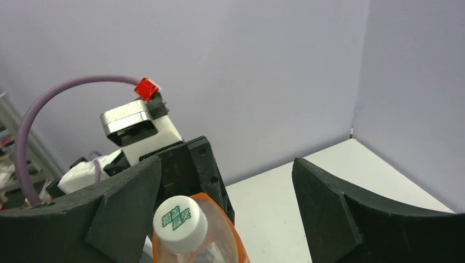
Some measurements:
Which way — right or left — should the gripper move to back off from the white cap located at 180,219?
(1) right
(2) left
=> 1
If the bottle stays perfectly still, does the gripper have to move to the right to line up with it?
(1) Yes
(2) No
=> 2
